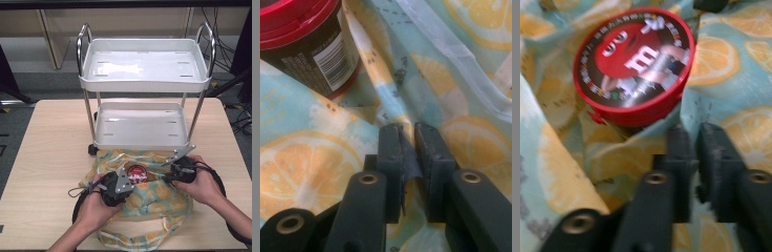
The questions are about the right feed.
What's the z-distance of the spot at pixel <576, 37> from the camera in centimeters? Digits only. 14.4
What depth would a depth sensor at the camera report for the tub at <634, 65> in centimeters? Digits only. 11.0
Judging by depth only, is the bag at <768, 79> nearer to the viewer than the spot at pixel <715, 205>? no
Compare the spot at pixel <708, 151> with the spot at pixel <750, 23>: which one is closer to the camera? spot at pixel <708, 151>
